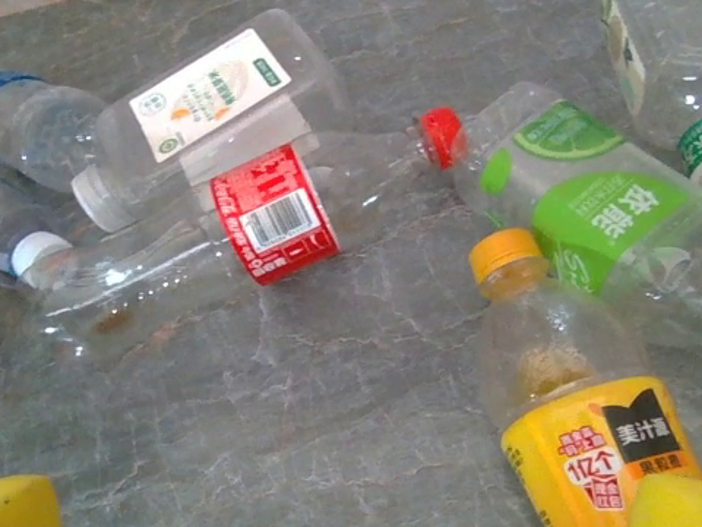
1. What's the camera depth reading for the point at column 303, row 344 in centimetres?
29.6 cm
2. I'd like the distance from the camera to the yellow-labelled bottle at column 585, row 469. Measure in centimetres.
18.4 cm
3. What depth would a depth sensor at the camera report for the point at column 326, row 261 in centimetres?
31.7 cm
